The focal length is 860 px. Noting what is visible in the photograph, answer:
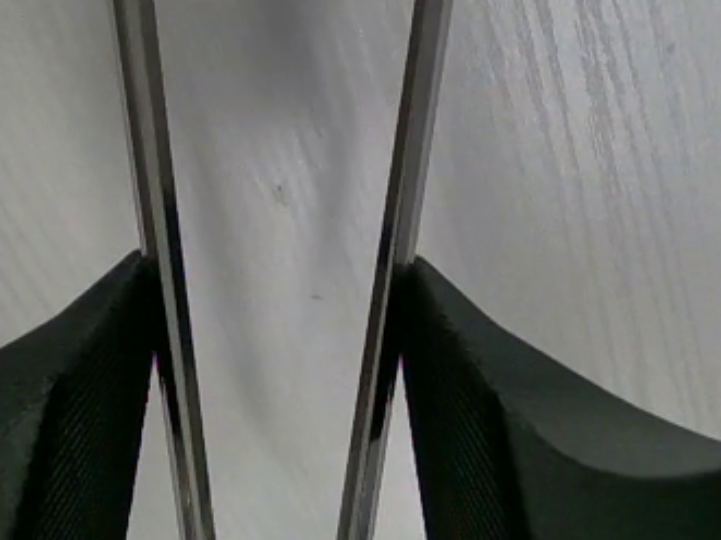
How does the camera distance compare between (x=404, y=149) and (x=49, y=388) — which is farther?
(x=404, y=149)

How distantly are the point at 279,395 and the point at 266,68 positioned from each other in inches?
3.38

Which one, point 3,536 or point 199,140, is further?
point 199,140

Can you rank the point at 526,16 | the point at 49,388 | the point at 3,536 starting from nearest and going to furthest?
the point at 3,536, the point at 49,388, the point at 526,16

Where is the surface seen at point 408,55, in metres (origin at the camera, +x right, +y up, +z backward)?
(0.010, 0.044, -0.171)

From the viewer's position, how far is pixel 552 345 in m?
0.214

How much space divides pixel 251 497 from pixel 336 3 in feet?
0.447

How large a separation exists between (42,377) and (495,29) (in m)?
0.115

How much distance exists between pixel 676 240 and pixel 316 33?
0.312 feet

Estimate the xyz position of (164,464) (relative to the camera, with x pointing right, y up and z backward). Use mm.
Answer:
(-52, -51, -228)

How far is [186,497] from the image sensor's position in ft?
0.753

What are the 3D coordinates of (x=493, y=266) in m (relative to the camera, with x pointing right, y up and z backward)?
(0.030, 0.001, -0.200)

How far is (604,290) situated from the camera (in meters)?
0.206

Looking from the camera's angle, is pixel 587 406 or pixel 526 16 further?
pixel 526 16

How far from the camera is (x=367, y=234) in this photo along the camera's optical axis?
0.193 meters

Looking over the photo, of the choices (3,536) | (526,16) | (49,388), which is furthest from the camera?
(526,16)

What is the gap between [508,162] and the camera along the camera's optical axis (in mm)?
186

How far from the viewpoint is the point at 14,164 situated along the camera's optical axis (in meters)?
0.179

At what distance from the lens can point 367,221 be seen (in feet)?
0.628

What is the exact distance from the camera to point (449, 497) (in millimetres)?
103

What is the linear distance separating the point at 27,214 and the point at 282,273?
0.194ft

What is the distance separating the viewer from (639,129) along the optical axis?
0.184m

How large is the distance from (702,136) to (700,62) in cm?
1.7
